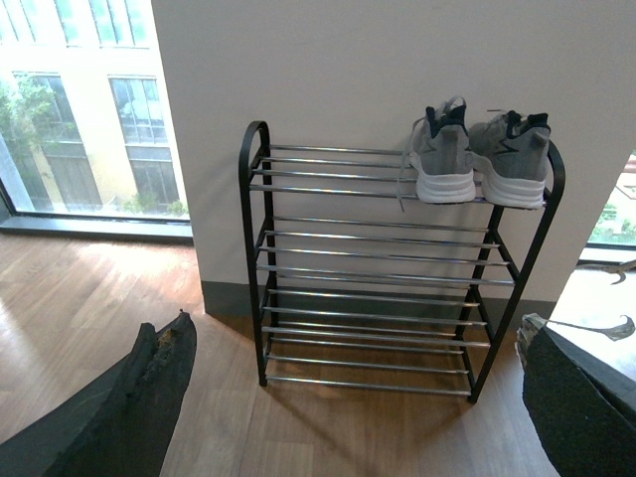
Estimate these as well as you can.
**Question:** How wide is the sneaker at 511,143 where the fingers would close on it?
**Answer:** I'd say 9.6 cm.

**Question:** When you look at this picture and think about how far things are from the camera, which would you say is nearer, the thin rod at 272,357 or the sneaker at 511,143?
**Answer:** Looks like the sneaker.

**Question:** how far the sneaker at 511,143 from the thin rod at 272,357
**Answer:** About 66.1 cm apart.

